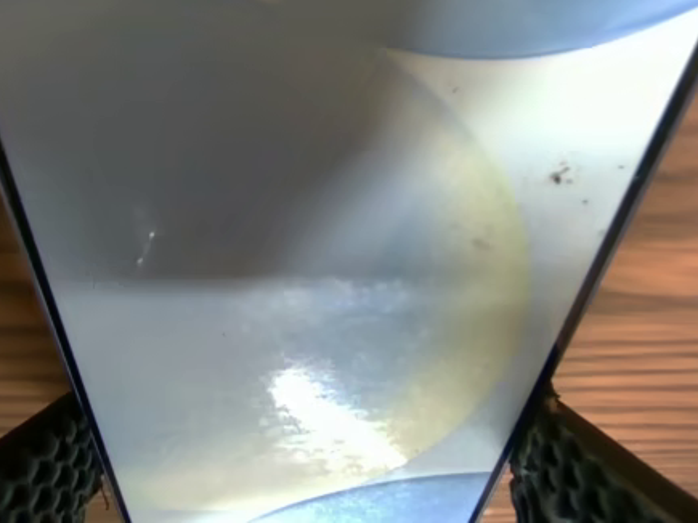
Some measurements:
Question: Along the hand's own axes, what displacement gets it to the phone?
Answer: right by 0.6 centimeters, up by 5.5 centimeters and back by 1.0 centimeters

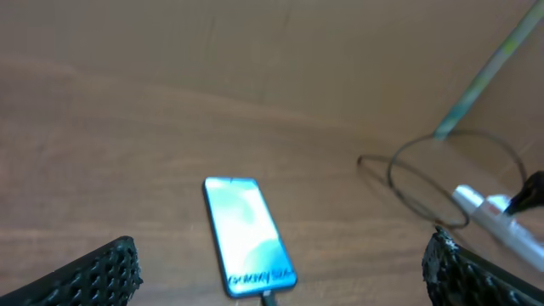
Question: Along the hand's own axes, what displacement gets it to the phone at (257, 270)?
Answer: left by 1.4 centimeters, down by 15.3 centimeters and forward by 12.4 centimeters

